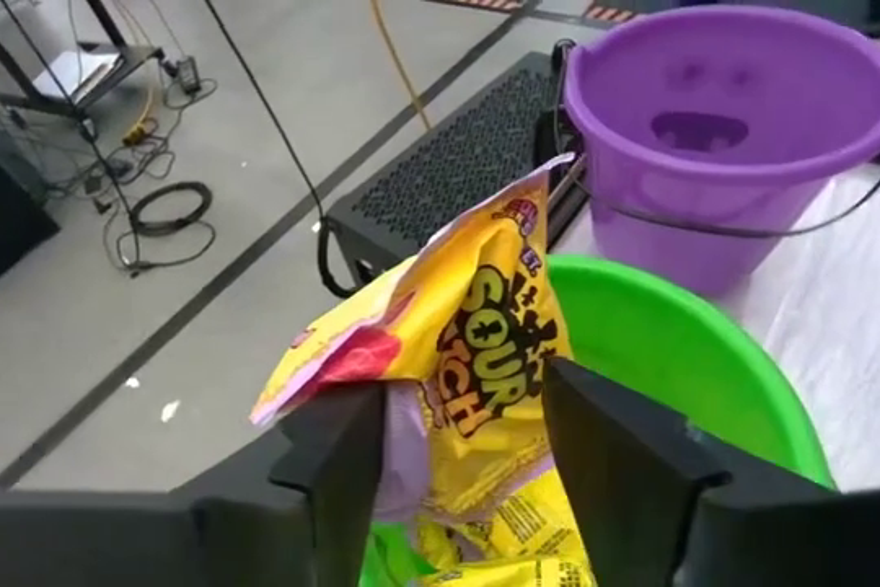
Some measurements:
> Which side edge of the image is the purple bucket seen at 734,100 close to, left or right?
right
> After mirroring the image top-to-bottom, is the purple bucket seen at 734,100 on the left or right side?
right
